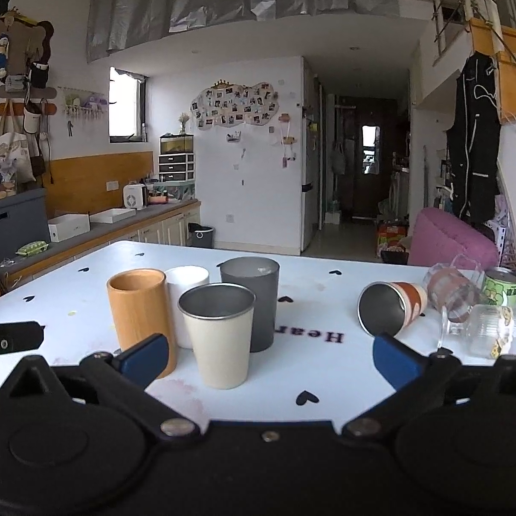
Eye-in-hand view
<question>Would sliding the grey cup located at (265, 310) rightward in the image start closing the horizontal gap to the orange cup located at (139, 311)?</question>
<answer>no</answer>
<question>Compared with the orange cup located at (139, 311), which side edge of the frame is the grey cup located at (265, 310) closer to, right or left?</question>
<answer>right</answer>
